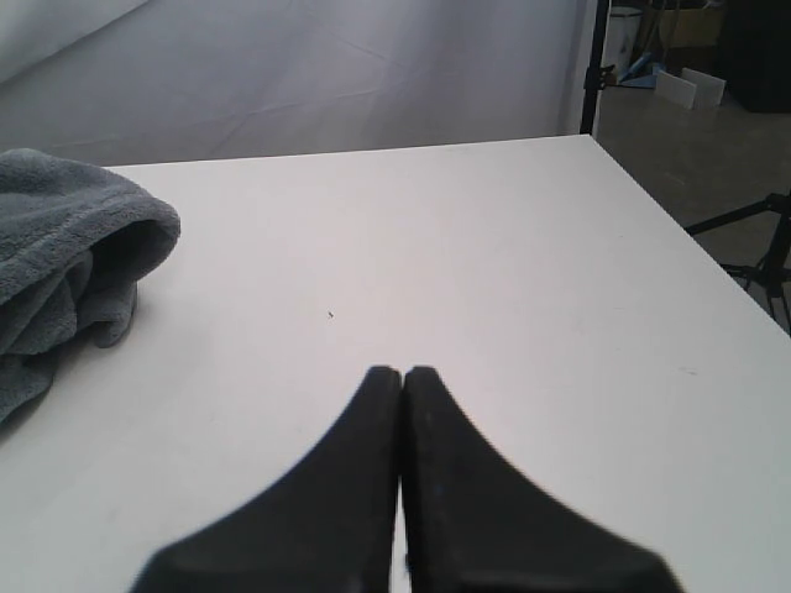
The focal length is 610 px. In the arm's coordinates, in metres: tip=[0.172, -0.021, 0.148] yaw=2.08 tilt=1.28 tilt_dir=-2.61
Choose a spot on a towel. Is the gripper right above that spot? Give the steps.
Towel: pixel (83, 234)
Where the gripper would land: below the picture
Error right in the picture ≈ -0.178 m
Error up in the picture ≈ 0.213 m
Picture right, in the arm's axes = (cos(yaw), sin(yaw)) = (cos(2.08), sin(2.08)) = (-0.487, 0.873)
Picture up, in the arm's axes = (-sin(yaw), cos(yaw)) = (-0.873, -0.487)
Move = error right × picture right + error up × picture up = -0.178 × (-0.487, 0.873) + 0.213 × (-0.873, -0.487) = (-0.099, -0.259) m
New position = tip + move = (0.172, -0.021) + (-0.099, -0.259) = (0.073, -0.280) m
Length of the move = √((-0.099)² + (-0.259)²) = 0.277 m
Lined up (within 0.02 m)? 0.277 ≥ 0.02, so no
